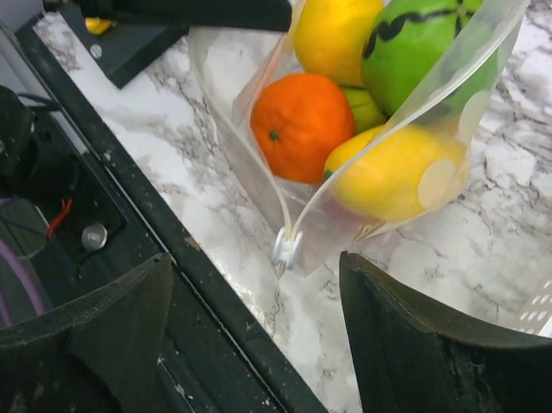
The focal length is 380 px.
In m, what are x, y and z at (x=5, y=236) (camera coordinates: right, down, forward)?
(-0.308, 0.034, 0.416)

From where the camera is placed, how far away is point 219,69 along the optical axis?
1.354 ft

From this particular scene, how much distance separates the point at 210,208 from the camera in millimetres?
373

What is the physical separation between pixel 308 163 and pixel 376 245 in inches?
4.97

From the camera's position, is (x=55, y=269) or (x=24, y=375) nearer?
(x=24, y=375)

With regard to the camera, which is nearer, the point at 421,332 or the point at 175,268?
the point at 421,332

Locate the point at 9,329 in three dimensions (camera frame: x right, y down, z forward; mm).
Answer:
(-56, 26, 76)

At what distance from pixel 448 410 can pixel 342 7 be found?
9.92 inches

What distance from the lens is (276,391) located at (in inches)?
12.44

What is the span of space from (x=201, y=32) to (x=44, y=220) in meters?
0.353

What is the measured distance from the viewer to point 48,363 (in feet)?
0.215

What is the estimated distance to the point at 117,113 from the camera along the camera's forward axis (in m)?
0.431

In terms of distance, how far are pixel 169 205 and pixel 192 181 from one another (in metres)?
0.034

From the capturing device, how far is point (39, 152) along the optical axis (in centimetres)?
35.6

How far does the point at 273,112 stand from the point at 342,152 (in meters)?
0.056

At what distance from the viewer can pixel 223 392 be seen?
324 millimetres

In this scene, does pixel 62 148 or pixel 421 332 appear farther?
pixel 62 148

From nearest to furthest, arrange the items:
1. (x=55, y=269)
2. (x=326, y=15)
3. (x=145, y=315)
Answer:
(x=145, y=315) < (x=326, y=15) < (x=55, y=269)

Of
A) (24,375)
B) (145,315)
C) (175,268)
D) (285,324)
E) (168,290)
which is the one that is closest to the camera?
(24,375)

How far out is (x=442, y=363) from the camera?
0.198 ft

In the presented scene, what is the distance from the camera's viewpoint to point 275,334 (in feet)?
1.074

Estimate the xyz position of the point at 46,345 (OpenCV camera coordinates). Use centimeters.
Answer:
(-4.1, 2.5, 6.5)

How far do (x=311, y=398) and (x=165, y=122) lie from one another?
31.4 centimetres
